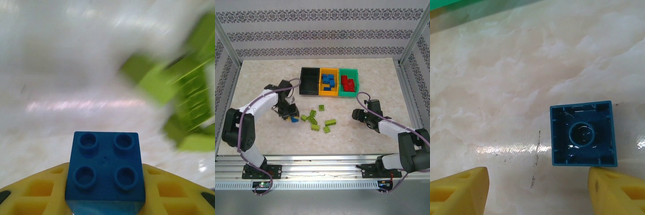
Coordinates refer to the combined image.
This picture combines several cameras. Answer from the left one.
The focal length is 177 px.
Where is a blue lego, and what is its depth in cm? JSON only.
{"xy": [105, 168], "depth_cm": 7.6}
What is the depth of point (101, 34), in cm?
12.3
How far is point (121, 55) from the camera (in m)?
0.135
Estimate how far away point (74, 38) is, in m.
0.119
